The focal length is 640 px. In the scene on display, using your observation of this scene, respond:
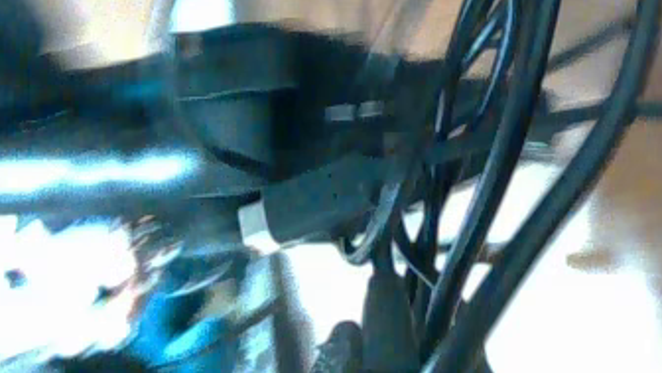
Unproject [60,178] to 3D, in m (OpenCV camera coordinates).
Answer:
(-0.082, -0.003, 0.210)

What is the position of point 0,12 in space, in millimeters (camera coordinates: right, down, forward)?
(-95, -51, 196)

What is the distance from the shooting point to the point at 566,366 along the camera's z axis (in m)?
0.21

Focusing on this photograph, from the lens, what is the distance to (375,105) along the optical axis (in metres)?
0.20

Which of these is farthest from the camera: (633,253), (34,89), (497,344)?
(497,344)

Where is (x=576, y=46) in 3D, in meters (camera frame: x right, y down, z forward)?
(0.090, -0.051, 0.221)

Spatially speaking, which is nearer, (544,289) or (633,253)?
(633,253)

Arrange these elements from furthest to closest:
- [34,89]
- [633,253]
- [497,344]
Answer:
[497,344]
[34,89]
[633,253]

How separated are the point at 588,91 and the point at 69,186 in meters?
0.17

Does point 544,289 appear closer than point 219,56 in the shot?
No

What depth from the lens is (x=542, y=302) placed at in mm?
223

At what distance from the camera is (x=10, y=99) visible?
0.679ft

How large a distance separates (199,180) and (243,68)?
0.04 m

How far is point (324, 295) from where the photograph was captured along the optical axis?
1.456 ft

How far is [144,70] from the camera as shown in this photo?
0.676 feet

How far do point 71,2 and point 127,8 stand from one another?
0.07 meters

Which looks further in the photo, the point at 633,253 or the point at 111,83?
the point at 111,83

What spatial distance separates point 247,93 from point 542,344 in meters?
0.13

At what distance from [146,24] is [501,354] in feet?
2.41

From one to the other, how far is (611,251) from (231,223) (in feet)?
0.39

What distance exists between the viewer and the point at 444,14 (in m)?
0.33

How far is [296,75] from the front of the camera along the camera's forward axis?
0.20m

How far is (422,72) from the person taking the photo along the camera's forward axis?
0.672 feet
